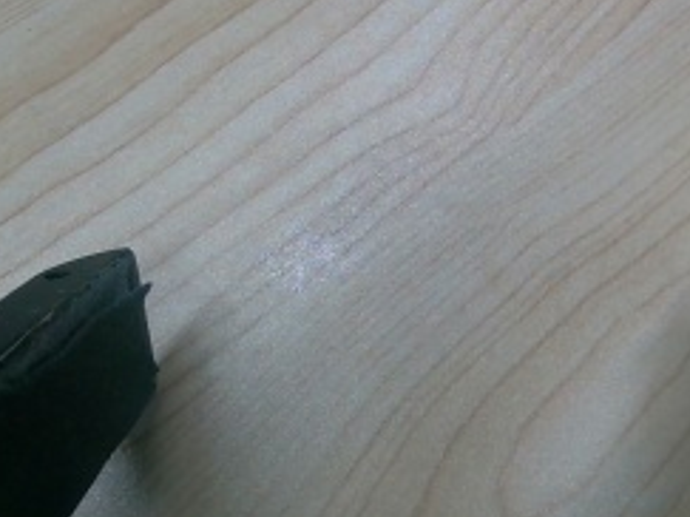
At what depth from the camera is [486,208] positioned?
10.7 centimetres

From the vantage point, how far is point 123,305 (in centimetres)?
7.9

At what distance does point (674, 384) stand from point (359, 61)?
0.082m

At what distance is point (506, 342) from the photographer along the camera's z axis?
0.320 feet

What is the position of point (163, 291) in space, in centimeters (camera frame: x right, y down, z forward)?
(-3.0, 0.6, 10.6)

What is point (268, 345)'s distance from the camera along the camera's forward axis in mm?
101

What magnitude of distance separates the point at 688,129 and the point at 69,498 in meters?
0.114

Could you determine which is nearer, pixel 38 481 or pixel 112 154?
pixel 38 481

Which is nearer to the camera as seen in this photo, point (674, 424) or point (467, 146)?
point (674, 424)

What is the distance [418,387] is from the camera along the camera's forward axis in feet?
0.315

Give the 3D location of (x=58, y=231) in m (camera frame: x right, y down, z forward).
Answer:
(-0.049, -0.005, 0.112)

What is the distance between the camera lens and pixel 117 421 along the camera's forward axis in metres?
0.078

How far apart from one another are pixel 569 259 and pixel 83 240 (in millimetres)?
84

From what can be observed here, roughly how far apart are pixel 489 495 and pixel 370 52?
8.5cm

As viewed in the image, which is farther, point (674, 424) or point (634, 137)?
point (634, 137)

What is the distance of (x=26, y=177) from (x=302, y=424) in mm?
68

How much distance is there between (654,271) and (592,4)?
60 mm

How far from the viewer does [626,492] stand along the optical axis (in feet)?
0.284

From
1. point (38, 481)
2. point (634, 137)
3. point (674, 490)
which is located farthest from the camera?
point (634, 137)

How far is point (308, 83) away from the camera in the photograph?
0.397 ft

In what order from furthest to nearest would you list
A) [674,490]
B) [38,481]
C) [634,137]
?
1. [634,137]
2. [674,490]
3. [38,481]

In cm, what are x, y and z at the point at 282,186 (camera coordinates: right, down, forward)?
(-1.1, -1.3, 11.3)

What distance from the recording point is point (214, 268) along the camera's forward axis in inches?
4.22
